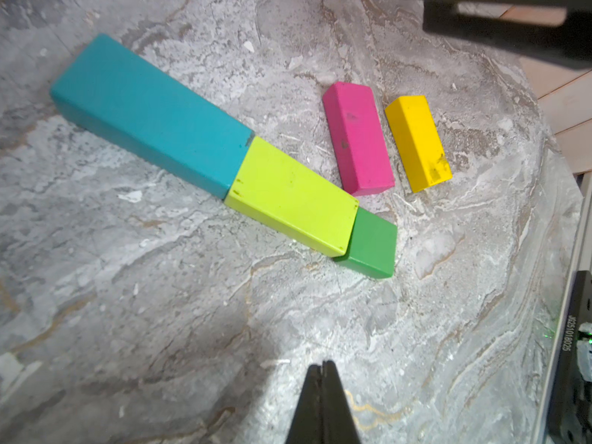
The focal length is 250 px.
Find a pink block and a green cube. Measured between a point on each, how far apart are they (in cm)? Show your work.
Pink block: at (349, 103), depth ≈ 14.3 cm
Green cube: at (369, 256), depth ≈ 12.9 cm
Offset across the image ≈ 8.0 cm
Depth offset = 14.3 − 12.9 = 1.4 cm
Straight-line distance = √(offset across the image² + depth offset²) = √(8.0² + 1.4²) = 8.1 cm
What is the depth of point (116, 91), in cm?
8.6
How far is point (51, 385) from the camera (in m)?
0.077
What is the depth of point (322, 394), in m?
0.076
